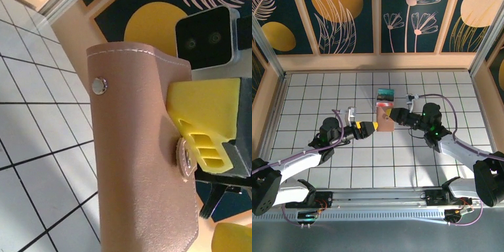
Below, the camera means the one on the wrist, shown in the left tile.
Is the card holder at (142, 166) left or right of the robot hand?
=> right
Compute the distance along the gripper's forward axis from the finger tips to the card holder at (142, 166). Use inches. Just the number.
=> 1.0
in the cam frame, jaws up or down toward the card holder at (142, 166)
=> up
